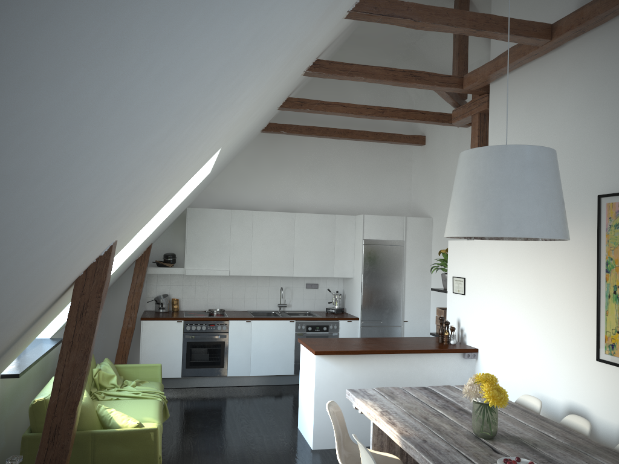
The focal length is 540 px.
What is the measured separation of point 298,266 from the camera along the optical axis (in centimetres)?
759

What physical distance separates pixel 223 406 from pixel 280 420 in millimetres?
811

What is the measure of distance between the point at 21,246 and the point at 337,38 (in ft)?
15.3

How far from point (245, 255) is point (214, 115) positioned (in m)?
5.26

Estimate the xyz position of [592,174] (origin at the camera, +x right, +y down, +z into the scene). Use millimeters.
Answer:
(2082, -420, 3941)

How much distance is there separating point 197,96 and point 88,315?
5.54ft

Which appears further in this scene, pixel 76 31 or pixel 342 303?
pixel 342 303

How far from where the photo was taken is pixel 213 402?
6.35 meters

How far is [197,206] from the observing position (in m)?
7.73

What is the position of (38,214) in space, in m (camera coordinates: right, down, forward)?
(-0.58, -0.04, 1.15)

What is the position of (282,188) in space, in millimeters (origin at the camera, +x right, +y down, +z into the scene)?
(-403, -648, 8034)

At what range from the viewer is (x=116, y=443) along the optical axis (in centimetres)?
357

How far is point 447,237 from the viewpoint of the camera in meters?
3.15

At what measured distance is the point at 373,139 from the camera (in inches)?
312

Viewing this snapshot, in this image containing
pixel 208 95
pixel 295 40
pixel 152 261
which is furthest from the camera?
pixel 152 261

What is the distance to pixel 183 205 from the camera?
611cm

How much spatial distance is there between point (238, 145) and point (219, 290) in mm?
2727

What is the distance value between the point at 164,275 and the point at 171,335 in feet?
3.41

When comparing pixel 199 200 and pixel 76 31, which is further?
pixel 199 200

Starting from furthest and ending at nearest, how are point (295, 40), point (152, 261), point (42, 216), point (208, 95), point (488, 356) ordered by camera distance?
point (152, 261) > point (488, 356) > point (295, 40) > point (208, 95) > point (42, 216)

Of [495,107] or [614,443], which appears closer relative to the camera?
[614,443]

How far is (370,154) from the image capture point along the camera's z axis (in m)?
8.38

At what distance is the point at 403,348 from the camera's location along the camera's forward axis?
5.20m
